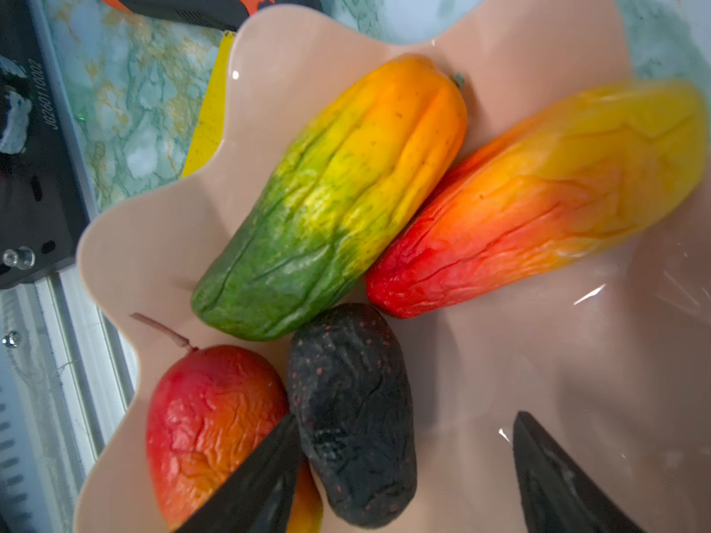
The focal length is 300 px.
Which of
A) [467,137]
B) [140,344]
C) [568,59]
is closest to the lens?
[568,59]

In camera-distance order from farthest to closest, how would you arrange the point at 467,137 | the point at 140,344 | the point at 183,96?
the point at 183,96 > the point at 140,344 > the point at 467,137

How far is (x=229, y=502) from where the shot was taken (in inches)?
2.63

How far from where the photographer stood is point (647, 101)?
0.062m

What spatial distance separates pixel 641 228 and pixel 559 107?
39mm

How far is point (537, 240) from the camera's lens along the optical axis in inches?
3.12

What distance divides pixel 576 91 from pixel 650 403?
0.409ft

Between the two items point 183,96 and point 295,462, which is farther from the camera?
point 183,96

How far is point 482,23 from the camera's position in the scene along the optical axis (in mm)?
93

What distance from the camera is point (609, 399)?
11.6 centimetres

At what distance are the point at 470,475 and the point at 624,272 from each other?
112 millimetres

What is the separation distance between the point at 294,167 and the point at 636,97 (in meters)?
0.096

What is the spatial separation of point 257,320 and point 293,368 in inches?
0.89

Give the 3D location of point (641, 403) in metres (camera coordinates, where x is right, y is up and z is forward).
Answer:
(0.123, -0.056, 0.111)

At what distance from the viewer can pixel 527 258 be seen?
3.31 inches

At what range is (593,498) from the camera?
54 millimetres

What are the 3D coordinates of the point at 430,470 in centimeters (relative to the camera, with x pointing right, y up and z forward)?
(3.8, -9.4, 14.4)

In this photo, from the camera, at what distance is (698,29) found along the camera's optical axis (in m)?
0.114

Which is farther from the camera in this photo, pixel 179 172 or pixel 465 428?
pixel 179 172

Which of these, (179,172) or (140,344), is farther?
(179,172)

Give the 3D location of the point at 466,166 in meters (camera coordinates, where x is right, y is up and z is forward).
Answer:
(0.038, 0.032, 0.096)

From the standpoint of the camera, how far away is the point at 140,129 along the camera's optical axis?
207mm

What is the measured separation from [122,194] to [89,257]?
107 millimetres
